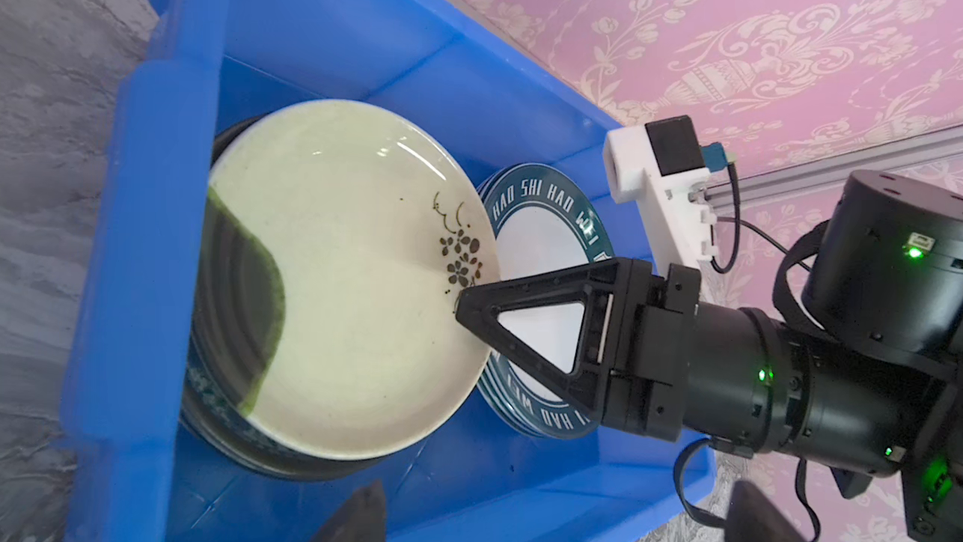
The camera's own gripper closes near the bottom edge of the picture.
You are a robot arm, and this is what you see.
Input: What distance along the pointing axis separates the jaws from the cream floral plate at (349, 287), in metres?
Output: 0.136m.
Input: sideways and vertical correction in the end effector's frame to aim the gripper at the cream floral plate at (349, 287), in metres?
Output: Left 0.094m, then down 0.043m.
